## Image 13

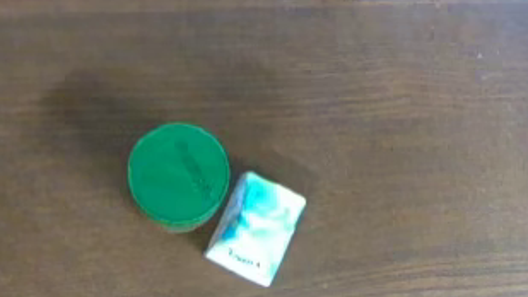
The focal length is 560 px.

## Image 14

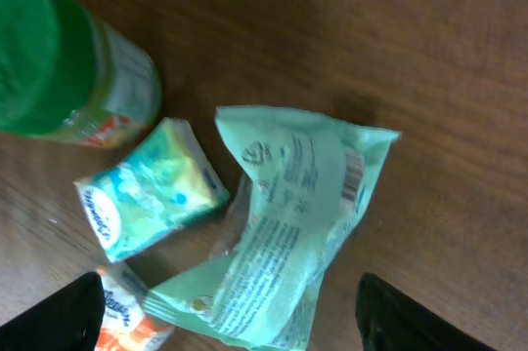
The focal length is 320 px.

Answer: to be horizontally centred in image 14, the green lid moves right.
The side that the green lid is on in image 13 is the left.
